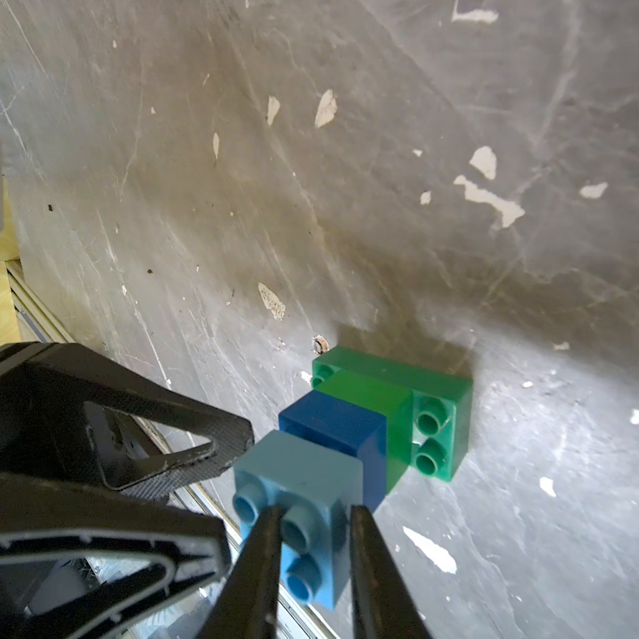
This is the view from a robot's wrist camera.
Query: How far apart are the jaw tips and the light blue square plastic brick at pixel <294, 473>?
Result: approximately 0.6in
